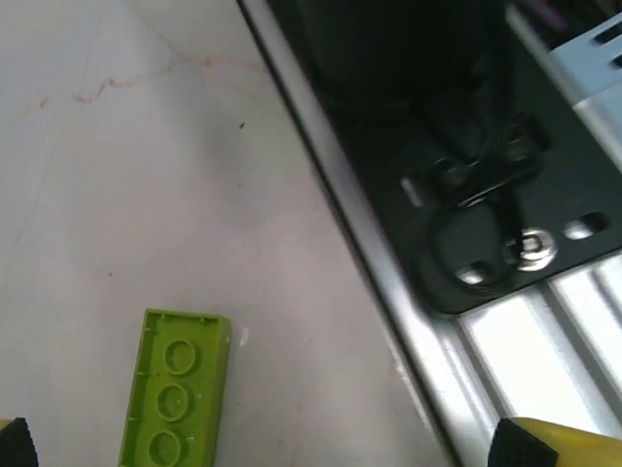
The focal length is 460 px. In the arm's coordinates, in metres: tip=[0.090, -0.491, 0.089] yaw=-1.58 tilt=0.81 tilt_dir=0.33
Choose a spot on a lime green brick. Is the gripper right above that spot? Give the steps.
Lime green brick: at (174, 407)
Spot straight below the gripper: (326, 431)
Gap right in the image ≈ -0.053 m
Gap up in the image ≈ 0.009 m
Image right, in the arm's axes = (cos(yaw), sin(yaw)) = (cos(-1.58), sin(-1.58)) = (-0.009, -1.000)
Image up, in the arm's axes = (-sin(yaw), cos(yaw)) = (1.000, -0.009)
Move = gap right × image right + gap up × image up = -0.053 × (-0.009, -1.000) + 0.009 × (1.000, -0.009) = (0.009, 0.053) m
Target = tip + move = (0.090, -0.491) + (0.009, 0.053) = (0.099, -0.438) m
Length of the move = √(0.009² + 0.053²) = 0.054 m
Lined up (within 0.02 m)? 0.054 ≥ 0.02, so no
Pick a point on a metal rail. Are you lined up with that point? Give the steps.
Metal rail: at (402, 331)
Spot straight below the gripper: (326, 431)
Gap right in the image ≈ 0.028 m
Gap up in the image ≈ 0.032 m
Image right, in the arm's axes = (cos(yaw), sin(yaw)) = (cos(-1.58), sin(-1.58)) = (-0.009, -1.000)
Image up, in the arm's axes = (-sin(yaw), cos(yaw)) = (1.000, -0.009)
Move = gap right × image right + gap up × image up = 0.028 × (-0.009, -1.000) + 0.032 × (1.000, -0.009) = (0.032, -0.028) m
Target = tip + move = (0.090, -0.491) + (0.032, -0.028) = (0.122, -0.519) m
Length of the move = √(0.032² + (-0.028)²) = 0.043 m
Lined up (within 0.02 m)? 0.043 ≥ 0.02, so no
